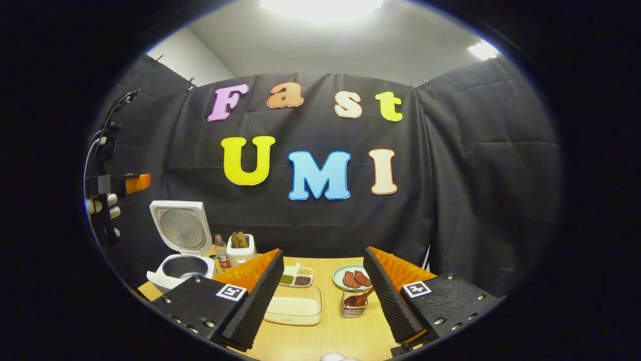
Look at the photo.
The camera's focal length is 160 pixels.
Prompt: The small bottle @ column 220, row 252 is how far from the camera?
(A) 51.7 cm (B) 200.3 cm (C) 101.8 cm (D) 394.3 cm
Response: A

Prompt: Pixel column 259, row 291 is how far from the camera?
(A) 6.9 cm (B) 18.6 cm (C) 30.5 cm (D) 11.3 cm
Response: A

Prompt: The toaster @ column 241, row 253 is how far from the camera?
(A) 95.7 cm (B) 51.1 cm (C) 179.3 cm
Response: B

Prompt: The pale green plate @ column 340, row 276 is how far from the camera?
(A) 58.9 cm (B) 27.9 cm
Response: A

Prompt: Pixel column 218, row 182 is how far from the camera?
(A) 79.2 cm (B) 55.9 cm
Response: A

